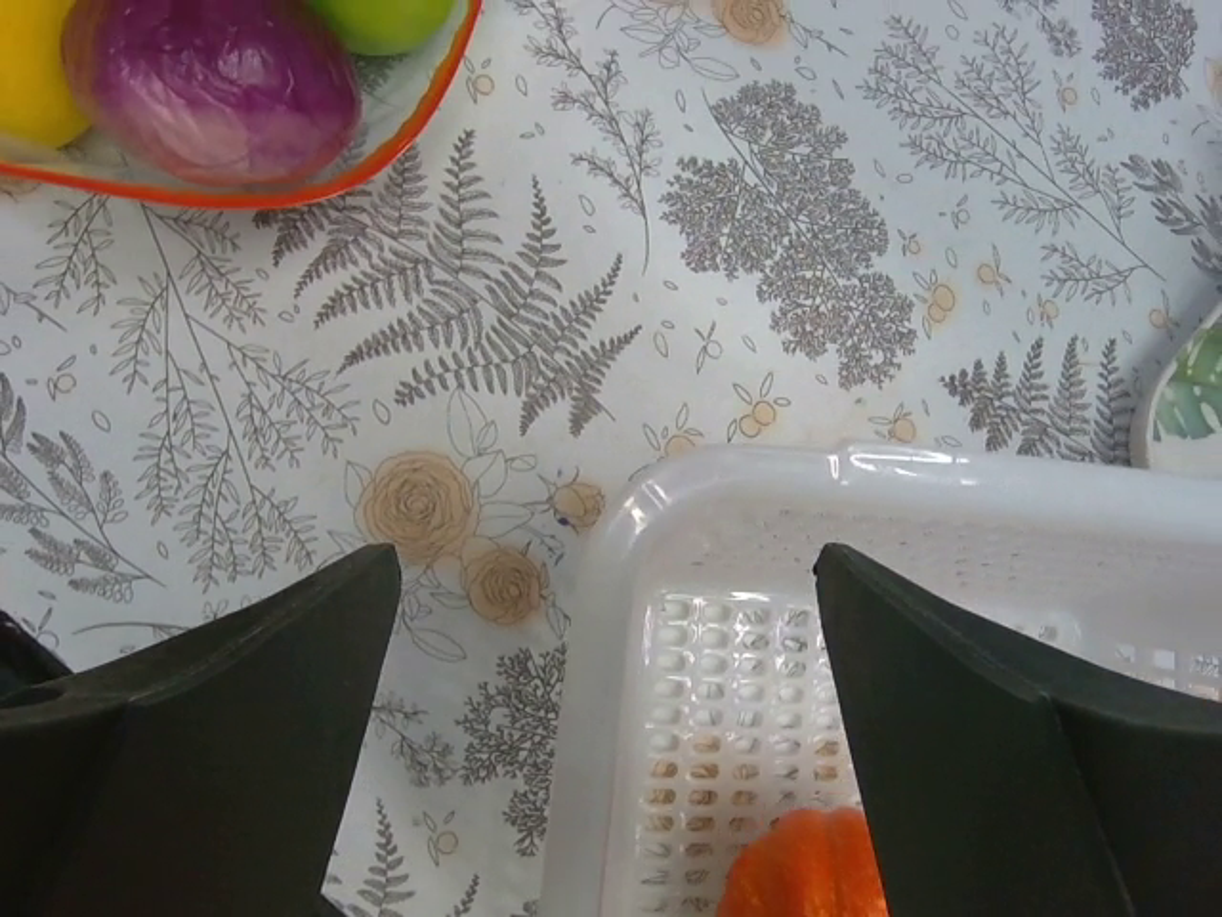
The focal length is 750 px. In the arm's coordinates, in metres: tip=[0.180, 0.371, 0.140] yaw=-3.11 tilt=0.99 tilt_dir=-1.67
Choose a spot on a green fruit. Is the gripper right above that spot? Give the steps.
Green fruit: pixel (371, 27)
Where the gripper would land: (587, 561)
Offset right in the image: about -0.060 m
Offset up in the image: about 0.164 m
Image right, in the arm's axes = (cos(yaw), sin(yaw)) = (cos(-3.11), sin(-3.11)) = (-1.000, -0.032)
Image up, in the arm's axes = (-sin(yaw), cos(yaw)) = (0.032, -1.000)
Move = offset right * image right + offset up * image up = -0.060 * (-1.000, -0.032) + 0.164 * (0.032, -1.000) = (0.065, -0.162) m
Target = tip + move = (0.180, 0.371) + (0.065, -0.162) = (0.245, 0.209) m
Length of the move = sqrt(0.065^2 + (-0.162)^2) = 0.175 m
Lined up (within 0.02 m)? 0.175 >= 0.02, so no
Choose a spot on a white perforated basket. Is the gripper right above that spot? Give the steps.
White perforated basket: pixel (697, 715)
Where the gripper would land: (587, 561)
Offset right in the image: about 0.058 m
Offset up in the image: about -0.059 m
Image right, in the arm's axes = (cos(yaw), sin(yaw)) = (cos(-3.11), sin(-3.11)) = (-1.000, -0.032)
Image up, in the arm's axes = (-sin(yaw), cos(yaw)) = (0.032, -1.000)
Move = offset right * image right + offset up * image up = 0.058 * (-1.000, -0.032) + (-0.059) * (0.032, -1.000) = (-0.060, 0.057) m
Target = tip + move = (0.180, 0.371) + (-0.060, 0.057) = (0.120, 0.428) m
Length of the move = sqrt((-0.060)^2 + 0.057^2) = 0.083 m
Lined up (within 0.02 m)? 0.083 >= 0.02, so no
